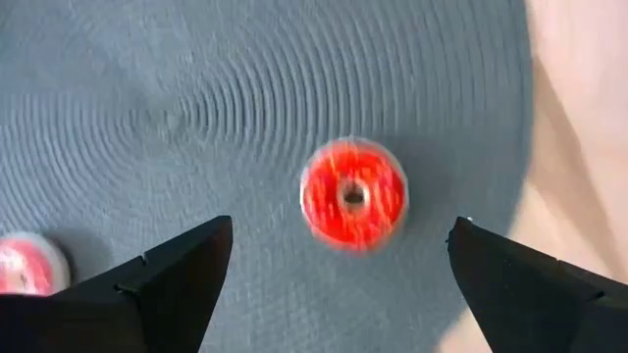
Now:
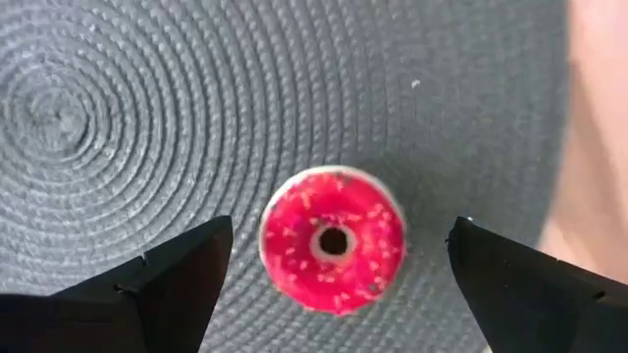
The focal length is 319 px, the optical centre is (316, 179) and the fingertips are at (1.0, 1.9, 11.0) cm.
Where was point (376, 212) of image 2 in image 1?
[384, 171]
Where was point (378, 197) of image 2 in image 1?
[385, 160]
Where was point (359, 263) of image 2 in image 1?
[372, 207]
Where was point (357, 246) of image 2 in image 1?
[370, 195]
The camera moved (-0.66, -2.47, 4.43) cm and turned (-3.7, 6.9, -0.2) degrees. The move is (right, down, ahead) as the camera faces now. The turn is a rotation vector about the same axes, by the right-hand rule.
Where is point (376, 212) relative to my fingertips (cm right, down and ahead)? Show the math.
Match in image 1: (384, 171)
Lens distortion: small
Corrected for the turn = (384, 171) rotated by (3.7, -6.9, 0.2) degrees = (345, 151)
Parallax in y = 151 - 212 = -61 px
Pixels from centre = 151 - 179 = -28 px
Depth = (focal length * move down - pixels from centre * move ahead) / parallax = (319 * (-2.47) - (-28) * 4.43) / (-61) = (-787.93 - (-124.04)) / (-61) = -663.89 / (-61) = 10.9 cm
Right of the camera = (x - centre x) * depth / focal length = (376 - 316) * 10.9 / 319 = 2.1 cm
Down from the camera = (y - centre y) * depth / focal length = (212 - 179) * 10.9 / 319 = 1.1 cm
Offset = (right, down, depth) - fingertips = (2.1, 1.1, 10.9) - (1.0, 1.9, 11.0) = (1.1, -0.8, -0.1) cm
If I closed now, would that point be between the fingertips? yes
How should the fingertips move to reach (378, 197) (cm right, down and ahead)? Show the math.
Match in image 1: (385, 160)
Lens distortion: small
Corrected for the turn = (385, 160) rotated by (3.7, -6.9, 0.2) degrees = (346, 140)
Parallax in y = 140 - 197 = -57 px
Pixels from centre = 140 - 179 = -39 px
Depth = (focal length * move down - pixels from centre * move ahead) / parallax = (319 * (-2.47) - (-39) * 4.43) / (-57) = (-787.93 - (-172.77)) / (-57) = -615.16 / (-57) = 10.8 cm
Right of the camera = (x - centre x) * depth / focal length = (378 - 316) * 10.8 / 319 = 2.1 cm
Down from the camera = (y - centre y) * depth / focal length = (197 - 179) * 10.8 / 319 = 0.6 cm
Offset = (right, down, depth) - fingertips = (2.1, 0.6, 10.8) - (1.0, 1.9, 11.0) = (1.1, -1.3, -0.2) cm
If I closed now, would that point be between the fingertips? maybe
